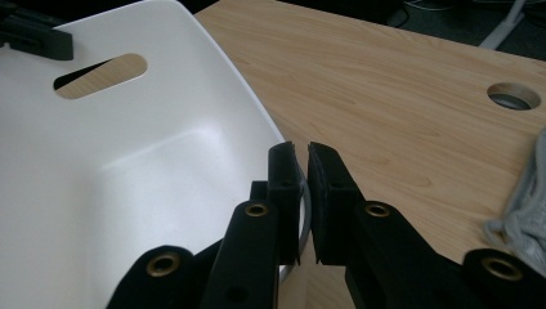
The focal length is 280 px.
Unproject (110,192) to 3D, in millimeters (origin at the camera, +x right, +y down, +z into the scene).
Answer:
(-166, 39, 285)

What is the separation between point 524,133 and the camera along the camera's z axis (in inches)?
11.04

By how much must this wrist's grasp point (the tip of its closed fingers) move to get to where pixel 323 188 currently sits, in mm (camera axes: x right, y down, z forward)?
(6, 3, -32)

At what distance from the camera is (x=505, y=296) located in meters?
0.049

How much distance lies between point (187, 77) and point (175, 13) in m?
0.061

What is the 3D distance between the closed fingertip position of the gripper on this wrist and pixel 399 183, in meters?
0.186

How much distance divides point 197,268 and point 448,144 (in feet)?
0.978

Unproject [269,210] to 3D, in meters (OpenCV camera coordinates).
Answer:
(-0.001, 0.014, 0.071)

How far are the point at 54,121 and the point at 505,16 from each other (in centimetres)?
205.8

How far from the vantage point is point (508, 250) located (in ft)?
0.694

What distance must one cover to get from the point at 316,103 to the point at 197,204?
0.187 meters

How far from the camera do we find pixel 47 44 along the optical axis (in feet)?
0.708

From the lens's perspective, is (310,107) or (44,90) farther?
(310,107)

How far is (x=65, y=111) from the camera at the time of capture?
265mm

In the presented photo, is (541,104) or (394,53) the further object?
(394,53)

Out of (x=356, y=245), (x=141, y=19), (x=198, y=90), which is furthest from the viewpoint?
(x=198, y=90)

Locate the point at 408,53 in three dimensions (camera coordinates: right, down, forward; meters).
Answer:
(0.193, -0.143, 0.393)

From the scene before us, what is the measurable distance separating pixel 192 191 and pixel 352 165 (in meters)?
0.160

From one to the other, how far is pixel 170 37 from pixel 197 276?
0.851ft

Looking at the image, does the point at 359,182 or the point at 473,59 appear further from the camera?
the point at 473,59

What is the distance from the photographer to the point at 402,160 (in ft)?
0.912

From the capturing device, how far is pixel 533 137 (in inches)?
10.87

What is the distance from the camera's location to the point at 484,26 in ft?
4.849

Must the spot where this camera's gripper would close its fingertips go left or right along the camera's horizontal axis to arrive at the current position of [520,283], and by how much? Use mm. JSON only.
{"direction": "right", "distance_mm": 37}

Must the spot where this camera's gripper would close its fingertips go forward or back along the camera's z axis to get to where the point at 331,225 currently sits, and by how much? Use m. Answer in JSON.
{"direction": "back", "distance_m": 0.033}

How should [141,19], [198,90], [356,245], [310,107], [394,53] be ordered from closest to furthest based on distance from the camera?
1. [356,245]
2. [141,19]
3. [198,90]
4. [310,107]
5. [394,53]

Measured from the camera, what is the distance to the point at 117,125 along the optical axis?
0.968 ft
